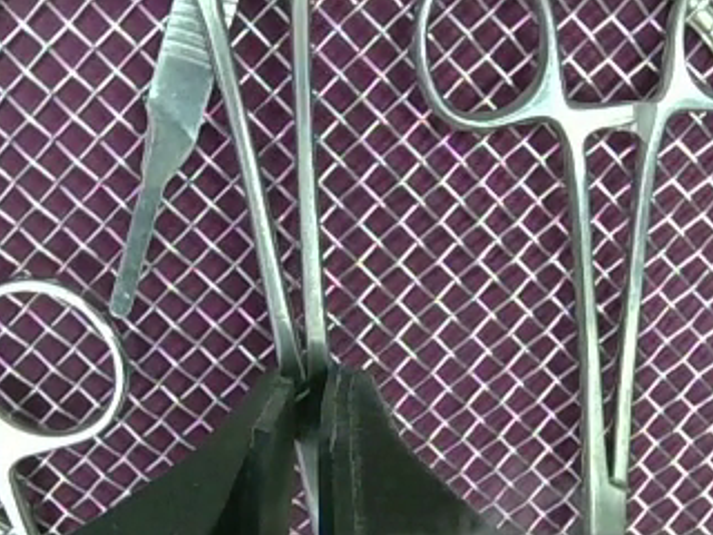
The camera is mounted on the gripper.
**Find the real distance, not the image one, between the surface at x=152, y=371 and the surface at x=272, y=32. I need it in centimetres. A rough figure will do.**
6 cm

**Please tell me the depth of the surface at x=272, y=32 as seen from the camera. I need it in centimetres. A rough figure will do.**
14 cm

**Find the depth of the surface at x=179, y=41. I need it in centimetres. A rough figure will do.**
14 cm

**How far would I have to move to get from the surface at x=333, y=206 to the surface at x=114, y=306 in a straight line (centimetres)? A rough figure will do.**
4 cm

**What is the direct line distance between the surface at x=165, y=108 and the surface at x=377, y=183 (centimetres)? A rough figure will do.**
4 cm

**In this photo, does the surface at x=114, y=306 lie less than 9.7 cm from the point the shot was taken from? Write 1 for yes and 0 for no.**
0

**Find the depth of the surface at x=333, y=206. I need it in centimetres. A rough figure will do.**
15 cm

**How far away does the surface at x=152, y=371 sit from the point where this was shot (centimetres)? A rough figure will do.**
16 cm

